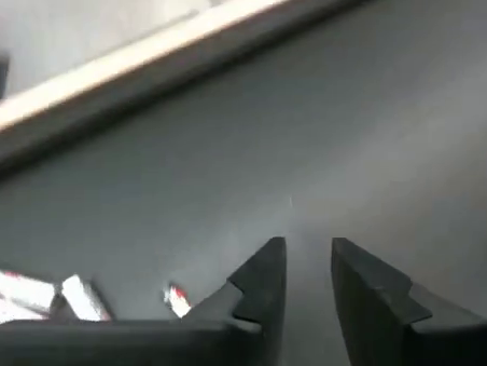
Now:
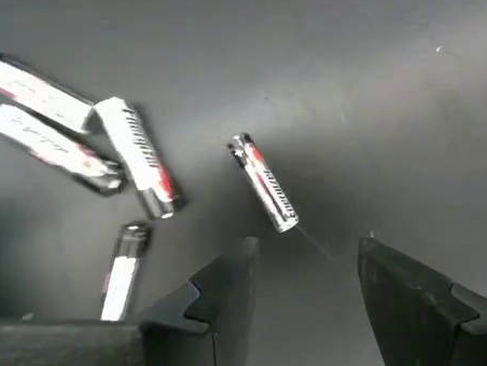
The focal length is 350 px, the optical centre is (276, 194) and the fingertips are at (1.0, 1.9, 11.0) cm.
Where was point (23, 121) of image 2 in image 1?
[7, 312]
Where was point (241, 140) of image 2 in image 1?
[168, 288]
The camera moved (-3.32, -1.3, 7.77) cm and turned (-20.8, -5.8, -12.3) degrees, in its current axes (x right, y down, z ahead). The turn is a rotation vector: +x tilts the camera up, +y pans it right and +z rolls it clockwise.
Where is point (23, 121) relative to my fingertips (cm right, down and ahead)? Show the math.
Same point in image 1: (7, 312)
Lens distortion: small
Without the rotation = (7, 312) rotated by (20.8, 5.8, 12.3) degrees = (61, 128)
Shift in x = 61 − 23 = 38 px
Pixels from centre = 61 − 276 = -215 px
Depth = (focal length × move right − pixels from centre × move ahead) / shift = (350 × (-3.32) − (-215) × 7.77) / 38 = (-1162 − (-1670.55)) / 38 = 508.55 / 38 = 13.4 cm
Right of the camera = (x − centre x) × depth / focal length = (23 − 276) × 13.4 / 350 = -9.7 cm
Down from the camera = (y − centre y) × depth / focal length = (121 − 194) × 13.4 / 350 = -2.8 cm
From the fingertips = (right, down, depth) − fingertips = (-9.7, -2.8, 13.4) − (1.0, 1.9, 11.0) = (-10.7, -4.7, 2.4) cm
Between the fingers? no
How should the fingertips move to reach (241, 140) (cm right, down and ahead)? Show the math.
Same point in image 1: (168, 288)
Lens distortion: small
Without the rotation = (168, 288) rotated by (20.8, 5.8, 12.3) degrees = (204, 139)
Shift in x = 204 − 241 = -37 px
Pixels from centre = 204 − 276 = -72 px
Depth = (focal length × move right − pixels from centre × move ahead) / shift = (350 × (-3.32) − (-72) × 7.77) / (-37) = (-1162 − (-559.44)) / (-37) = -602.56 / (-37) = 16.3 cm
Right of the camera = (x − centre x) × depth / focal length = (241 − 276) × 16.3 / 350 = -1.6 cm
Down from the camera = (y − centre y) × depth / focal length = (140 − 194) × 16.3 / 350 = -2.5 cm
From the fingertips = (right, down, depth) − fingertips = (-1.6, -2.5, 16.3) − (1.0, 1.9, 11.0) = (-2.6, -4.4, 5.3) cm
Between the fingers? no
